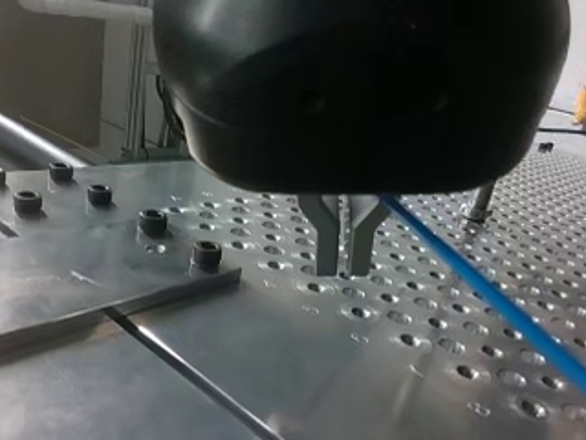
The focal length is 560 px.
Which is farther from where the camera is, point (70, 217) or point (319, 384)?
point (70, 217)

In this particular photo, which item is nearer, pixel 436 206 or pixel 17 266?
pixel 17 266

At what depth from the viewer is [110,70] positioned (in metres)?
2.46

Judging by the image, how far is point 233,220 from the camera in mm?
247

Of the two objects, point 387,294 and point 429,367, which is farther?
point 387,294

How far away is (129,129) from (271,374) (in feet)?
6.39

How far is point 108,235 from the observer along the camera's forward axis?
7.74 inches

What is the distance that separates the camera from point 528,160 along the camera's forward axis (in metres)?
0.59

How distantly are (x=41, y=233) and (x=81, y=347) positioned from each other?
61mm

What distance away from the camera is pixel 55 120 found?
243.4cm

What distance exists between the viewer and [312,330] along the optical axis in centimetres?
17.2

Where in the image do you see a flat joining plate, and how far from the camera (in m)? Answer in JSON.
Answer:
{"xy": [44, 275], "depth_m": 0.162}

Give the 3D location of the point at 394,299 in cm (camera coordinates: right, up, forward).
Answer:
(3.8, -3.0, 20.7)

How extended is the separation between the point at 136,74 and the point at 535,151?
1.53m

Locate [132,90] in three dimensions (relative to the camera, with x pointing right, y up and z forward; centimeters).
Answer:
(-54.6, 44.0, 192.6)

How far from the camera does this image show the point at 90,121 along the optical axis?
2.55 meters

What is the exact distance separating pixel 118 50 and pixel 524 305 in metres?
2.44

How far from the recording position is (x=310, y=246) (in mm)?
237

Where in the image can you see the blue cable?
(515, 316)
